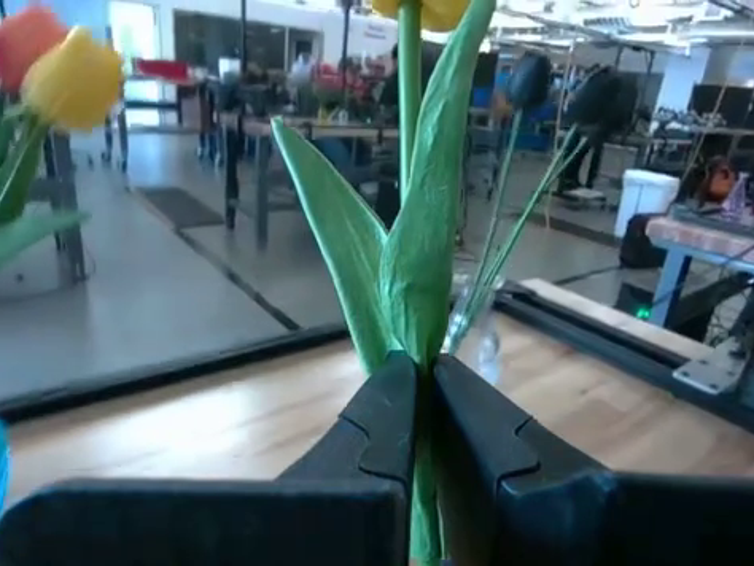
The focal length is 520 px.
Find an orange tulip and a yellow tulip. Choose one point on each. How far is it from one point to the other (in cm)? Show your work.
Orange tulip: pixel (31, 31), depth ≈ 24.5 cm
Yellow tulip: pixel (73, 80), depth ≈ 23.8 cm
Difference across the image ≈ 3.6 cm
Depth difference = 24.5 - 23.8 = 0.7 cm
Total distance = √(difference across the image² + depth difference²) = √(3.6² + 0.7²) = 3.7 cm
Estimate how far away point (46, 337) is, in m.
2.362
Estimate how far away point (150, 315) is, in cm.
266.6
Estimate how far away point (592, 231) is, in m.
4.868
